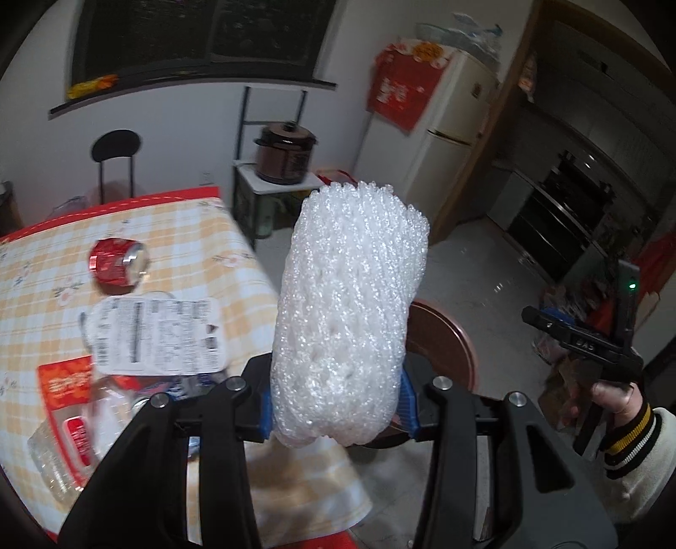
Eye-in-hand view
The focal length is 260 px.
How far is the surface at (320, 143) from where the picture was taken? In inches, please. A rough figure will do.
61
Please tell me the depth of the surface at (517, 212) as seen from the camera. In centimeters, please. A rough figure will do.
242
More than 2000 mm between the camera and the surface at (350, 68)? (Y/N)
N
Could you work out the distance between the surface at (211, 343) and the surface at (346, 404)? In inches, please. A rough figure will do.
9
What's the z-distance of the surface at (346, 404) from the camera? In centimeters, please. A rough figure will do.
8
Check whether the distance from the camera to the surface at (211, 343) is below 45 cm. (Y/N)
Y
